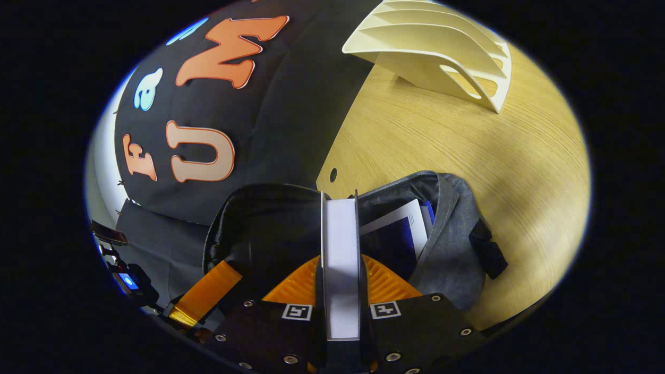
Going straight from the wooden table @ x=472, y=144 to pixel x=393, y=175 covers 18.6 centimetres.
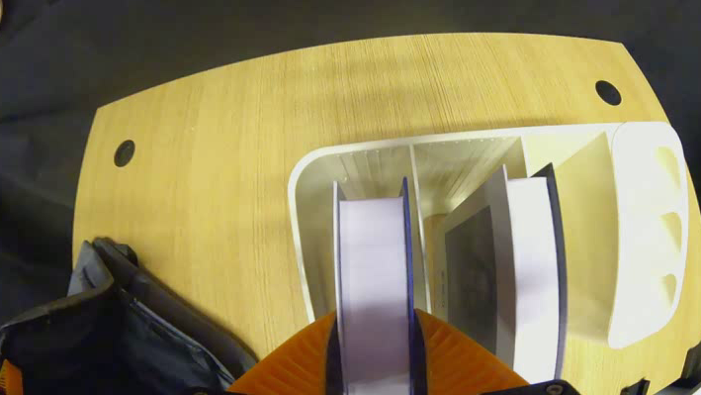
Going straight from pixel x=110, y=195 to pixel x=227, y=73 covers 33.7 centimetres.
